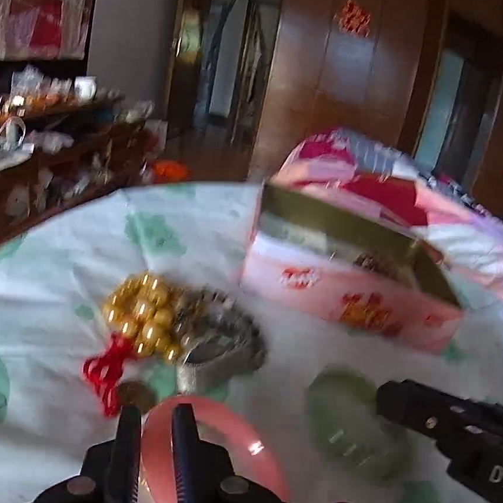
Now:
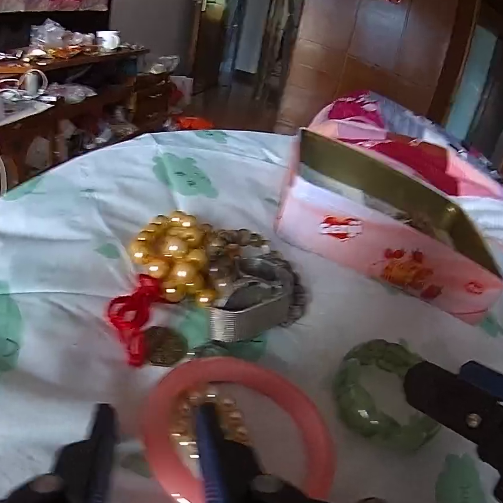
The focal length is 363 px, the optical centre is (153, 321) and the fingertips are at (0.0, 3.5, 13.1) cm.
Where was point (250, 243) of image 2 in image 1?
[213, 300]
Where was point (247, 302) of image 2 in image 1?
[209, 355]
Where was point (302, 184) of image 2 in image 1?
[260, 241]
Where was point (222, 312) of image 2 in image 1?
[187, 365]
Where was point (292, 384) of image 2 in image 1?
[255, 426]
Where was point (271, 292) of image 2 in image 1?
[232, 345]
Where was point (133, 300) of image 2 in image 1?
[106, 357]
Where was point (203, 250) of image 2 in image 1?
[169, 310]
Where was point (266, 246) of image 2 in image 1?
[228, 301]
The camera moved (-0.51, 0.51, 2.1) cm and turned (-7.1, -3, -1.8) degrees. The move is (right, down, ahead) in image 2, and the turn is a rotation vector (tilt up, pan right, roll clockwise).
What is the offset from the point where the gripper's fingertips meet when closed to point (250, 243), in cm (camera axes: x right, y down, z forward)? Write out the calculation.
In image 1: (213, 300)
Lens distortion: too large to triangulate
Depth ≈ 19.8 cm
Right of the camera ≈ 5.6 cm
Down from the camera ≈ -4.4 cm
Offset = (right, down, depth) − fingertips = (5.6, -4.4, 19.8) − (0.0, 3.5, 13.1) = (5.6, -7.9, 6.7) cm
Between the fingers? no
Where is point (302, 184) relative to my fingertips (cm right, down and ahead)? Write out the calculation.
In image 1: (260, 241)
Lens distortion: too large to triangulate
Depth ≈ 20.7 cm
Right of the camera ≈ 9.6 cm
Down from the camera ≈ -8.8 cm
Offset = (right, down, depth) − fingertips = (9.6, -8.8, 20.7) − (0.0, 3.5, 13.1) = (9.6, -12.3, 7.6) cm
Between the fingers? no
